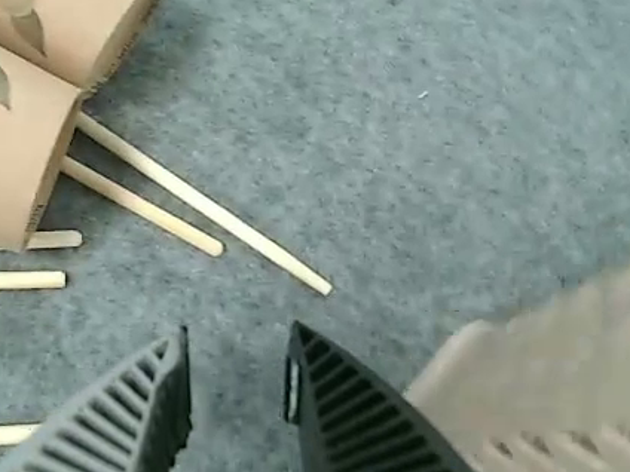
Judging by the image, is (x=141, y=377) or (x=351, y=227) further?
(x=351, y=227)

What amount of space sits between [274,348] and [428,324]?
56mm

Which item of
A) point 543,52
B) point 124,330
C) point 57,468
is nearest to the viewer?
point 57,468

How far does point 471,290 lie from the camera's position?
240mm

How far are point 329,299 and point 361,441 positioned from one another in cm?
11.9

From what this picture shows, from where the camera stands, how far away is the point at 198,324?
0.20 metres

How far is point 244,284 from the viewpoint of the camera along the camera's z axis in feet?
0.68

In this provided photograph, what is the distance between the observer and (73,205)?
0.633 feet

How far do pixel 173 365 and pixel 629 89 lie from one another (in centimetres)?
23.6

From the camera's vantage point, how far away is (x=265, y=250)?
210 millimetres

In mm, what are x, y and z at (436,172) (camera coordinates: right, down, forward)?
(43, -22, 246)

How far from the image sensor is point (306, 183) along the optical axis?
22.7 cm

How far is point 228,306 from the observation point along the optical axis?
0.20m

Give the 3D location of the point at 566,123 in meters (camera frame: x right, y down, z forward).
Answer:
(0.095, -0.042, 0.270)

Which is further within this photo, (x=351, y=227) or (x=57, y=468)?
(x=351, y=227)

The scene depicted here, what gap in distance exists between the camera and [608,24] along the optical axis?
28.6 centimetres

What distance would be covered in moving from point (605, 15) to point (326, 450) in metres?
0.25

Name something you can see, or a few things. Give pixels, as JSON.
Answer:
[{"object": "basket", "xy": [611, 383]}]
